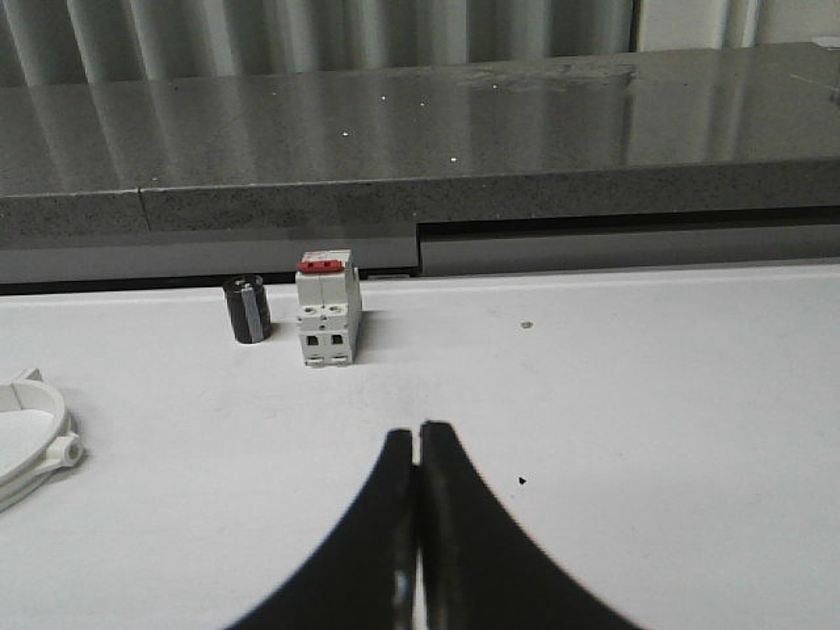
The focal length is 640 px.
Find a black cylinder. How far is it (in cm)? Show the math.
Location: (243, 289)
Opposite edges: (241, 276), (255, 342)
Apparent size = √((255 - 241)² + (342 - 276)²) = 67 px
Real size ≈ 5.1 cm
Distance = focal length · real size / apparent size = 640 · 5.1 / 67 = 48.7 cm
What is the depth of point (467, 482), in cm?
9.2
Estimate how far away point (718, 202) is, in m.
0.526
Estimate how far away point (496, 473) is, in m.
0.363
